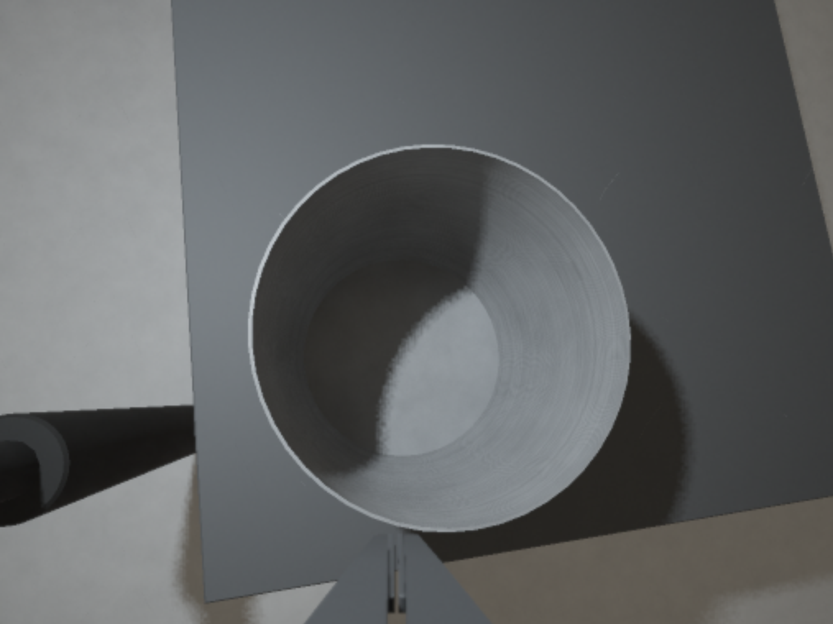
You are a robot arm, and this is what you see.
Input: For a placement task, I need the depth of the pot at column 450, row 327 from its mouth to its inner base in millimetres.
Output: around 188 millimetres
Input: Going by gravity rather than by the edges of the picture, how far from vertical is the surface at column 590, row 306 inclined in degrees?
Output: around 1°
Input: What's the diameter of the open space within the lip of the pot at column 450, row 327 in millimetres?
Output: around 224 millimetres
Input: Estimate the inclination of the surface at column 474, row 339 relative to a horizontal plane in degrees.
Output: around 0°
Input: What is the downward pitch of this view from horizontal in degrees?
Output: around 76°
